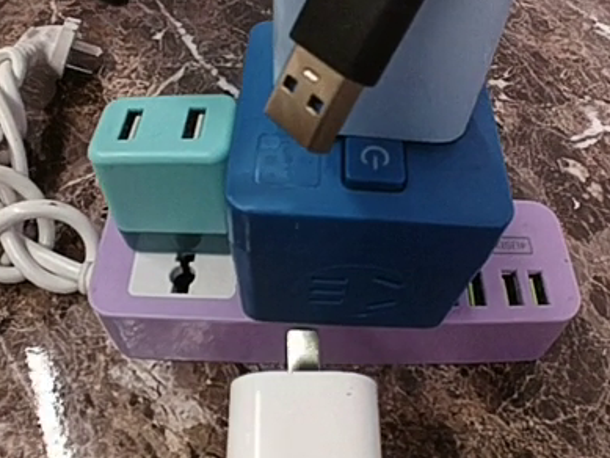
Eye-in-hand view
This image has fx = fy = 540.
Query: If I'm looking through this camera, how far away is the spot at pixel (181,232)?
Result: Maybe 158 millimeters.
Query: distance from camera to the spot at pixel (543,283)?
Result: That's 163 millimeters.
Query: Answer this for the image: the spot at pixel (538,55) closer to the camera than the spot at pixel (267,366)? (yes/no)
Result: no
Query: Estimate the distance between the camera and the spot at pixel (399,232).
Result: Roughly 106 millimeters.
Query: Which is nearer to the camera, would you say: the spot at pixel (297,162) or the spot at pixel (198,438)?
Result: The spot at pixel (297,162) sits closer.
